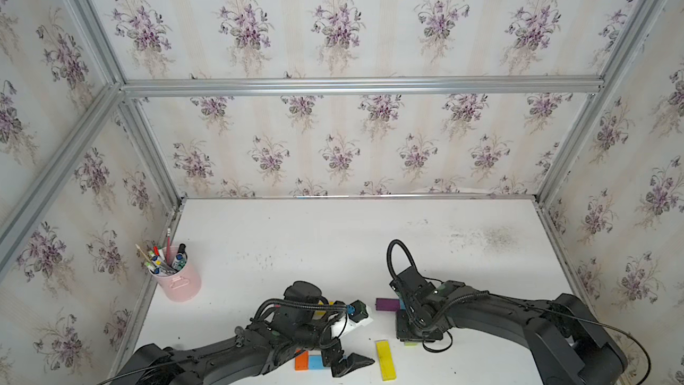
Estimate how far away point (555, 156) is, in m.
1.17
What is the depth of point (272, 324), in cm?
70.7
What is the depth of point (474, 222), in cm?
118.6
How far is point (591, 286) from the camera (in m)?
1.07
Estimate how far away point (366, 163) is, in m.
1.19
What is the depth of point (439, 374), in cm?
88.5
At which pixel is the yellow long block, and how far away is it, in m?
(387, 367), 0.884 m
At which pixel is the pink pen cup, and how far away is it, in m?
(183, 285), 0.948 m
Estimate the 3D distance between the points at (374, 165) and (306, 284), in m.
0.57
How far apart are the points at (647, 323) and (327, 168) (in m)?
0.91
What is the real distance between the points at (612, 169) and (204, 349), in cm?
102.9
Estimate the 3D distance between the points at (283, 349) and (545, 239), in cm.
86.3
